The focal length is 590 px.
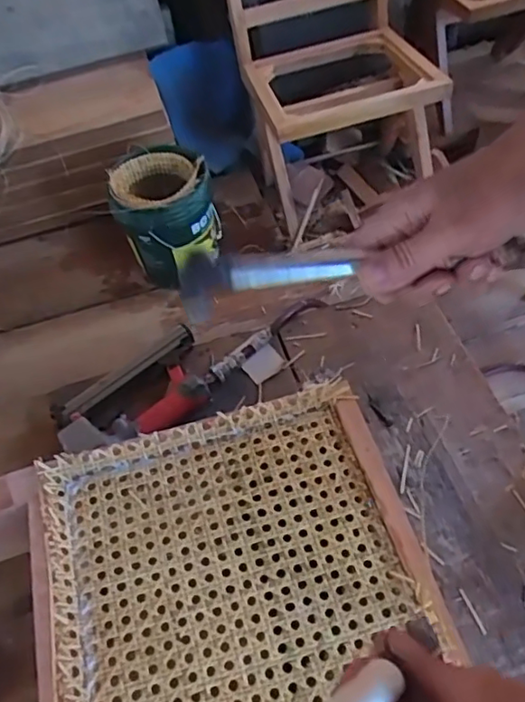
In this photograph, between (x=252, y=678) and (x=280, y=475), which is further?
(x=280, y=475)

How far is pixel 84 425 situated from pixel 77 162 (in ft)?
3.985

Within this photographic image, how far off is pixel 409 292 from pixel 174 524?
0.278m

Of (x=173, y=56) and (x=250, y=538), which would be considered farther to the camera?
(x=173, y=56)

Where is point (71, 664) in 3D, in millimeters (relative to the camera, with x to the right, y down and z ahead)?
(-141, 231, 438)

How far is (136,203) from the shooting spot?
57.48 inches

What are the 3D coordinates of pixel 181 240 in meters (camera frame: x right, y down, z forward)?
(-0.218, -0.297, 1.588)

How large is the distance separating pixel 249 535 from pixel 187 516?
0.186 feet

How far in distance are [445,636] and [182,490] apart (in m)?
0.239

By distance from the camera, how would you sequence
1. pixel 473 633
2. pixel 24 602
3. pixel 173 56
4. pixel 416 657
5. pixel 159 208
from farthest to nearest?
pixel 173 56 → pixel 159 208 → pixel 24 602 → pixel 473 633 → pixel 416 657

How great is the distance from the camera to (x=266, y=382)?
71.8cm

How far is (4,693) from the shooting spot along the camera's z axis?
21.49 inches

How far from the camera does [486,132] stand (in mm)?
2162

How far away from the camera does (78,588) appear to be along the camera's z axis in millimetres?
476

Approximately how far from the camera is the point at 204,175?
1576mm

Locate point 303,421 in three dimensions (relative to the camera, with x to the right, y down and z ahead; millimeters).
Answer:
(38, 66, 558)

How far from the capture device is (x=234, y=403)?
702 mm

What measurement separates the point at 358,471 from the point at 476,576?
0.130 m

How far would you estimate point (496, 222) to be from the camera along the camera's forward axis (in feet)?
1.169

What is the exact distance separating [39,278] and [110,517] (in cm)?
130.0

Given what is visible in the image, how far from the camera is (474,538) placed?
521 mm

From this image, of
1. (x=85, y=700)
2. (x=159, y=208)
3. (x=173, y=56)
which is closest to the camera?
(x=85, y=700)

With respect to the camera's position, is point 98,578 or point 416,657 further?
point 98,578
